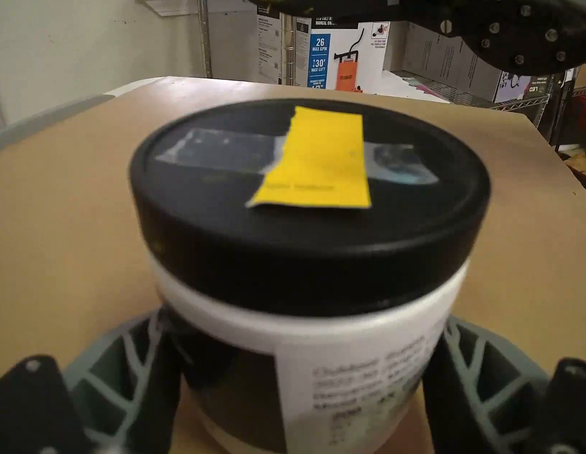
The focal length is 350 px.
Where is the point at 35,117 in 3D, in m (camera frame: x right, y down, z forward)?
(-0.237, -0.099, 0.296)

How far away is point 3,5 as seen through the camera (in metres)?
0.645

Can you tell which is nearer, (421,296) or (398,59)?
(421,296)

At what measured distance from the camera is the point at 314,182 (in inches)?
2.59

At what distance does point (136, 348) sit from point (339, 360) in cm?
5.2

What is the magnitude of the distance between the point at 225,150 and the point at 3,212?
19.3 cm

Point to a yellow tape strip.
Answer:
(314, 159)

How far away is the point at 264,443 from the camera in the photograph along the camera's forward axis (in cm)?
8.1

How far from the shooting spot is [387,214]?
0.192 feet

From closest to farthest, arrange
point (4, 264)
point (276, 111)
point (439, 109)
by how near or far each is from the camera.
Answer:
point (276, 111) < point (4, 264) < point (439, 109)

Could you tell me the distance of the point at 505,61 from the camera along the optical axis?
132mm

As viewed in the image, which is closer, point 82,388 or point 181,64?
point 82,388

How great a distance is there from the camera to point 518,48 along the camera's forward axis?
12.3 cm

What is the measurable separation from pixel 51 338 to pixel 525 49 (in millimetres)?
214

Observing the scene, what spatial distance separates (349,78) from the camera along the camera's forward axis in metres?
0.708

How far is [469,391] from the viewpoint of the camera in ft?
0.228

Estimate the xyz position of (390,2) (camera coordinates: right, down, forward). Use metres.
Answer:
(0.041, -0.095, 0.137)

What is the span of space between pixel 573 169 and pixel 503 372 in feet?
6.366
